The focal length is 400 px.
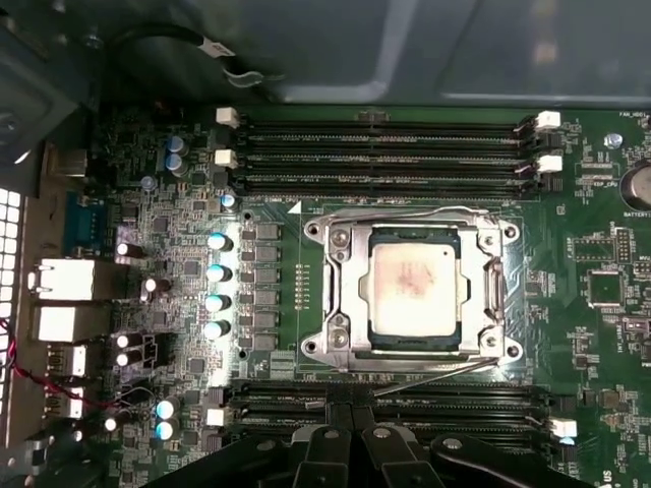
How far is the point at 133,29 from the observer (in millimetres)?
141

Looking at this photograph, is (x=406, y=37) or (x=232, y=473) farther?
(x=406, y=37)

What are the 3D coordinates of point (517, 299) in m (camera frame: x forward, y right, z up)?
(0.189, 0.091, -0.024)

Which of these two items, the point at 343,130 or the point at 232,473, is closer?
the point at 232,473

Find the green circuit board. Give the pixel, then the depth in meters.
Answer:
(600, 337), 0.187 meters

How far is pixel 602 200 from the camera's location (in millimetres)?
193

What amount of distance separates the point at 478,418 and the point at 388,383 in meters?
0.043

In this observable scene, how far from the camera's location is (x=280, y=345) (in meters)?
0.189

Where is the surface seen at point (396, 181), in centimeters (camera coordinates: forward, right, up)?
(19.4, 3.4, 3.3)

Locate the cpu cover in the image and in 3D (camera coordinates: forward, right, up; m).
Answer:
(341,290), at (0.186, 0.007, -0.019)

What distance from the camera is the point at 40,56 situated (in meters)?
0.131

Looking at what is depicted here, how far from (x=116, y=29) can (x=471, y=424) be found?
21.7 centimetres

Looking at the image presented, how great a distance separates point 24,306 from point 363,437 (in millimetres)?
144

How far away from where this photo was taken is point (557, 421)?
0.167 metres

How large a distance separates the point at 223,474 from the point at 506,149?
180mm

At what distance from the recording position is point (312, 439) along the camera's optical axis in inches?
4.10

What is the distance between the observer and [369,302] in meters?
0.184

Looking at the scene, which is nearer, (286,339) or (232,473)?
(232,473)

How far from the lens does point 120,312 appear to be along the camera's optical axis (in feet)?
0.629
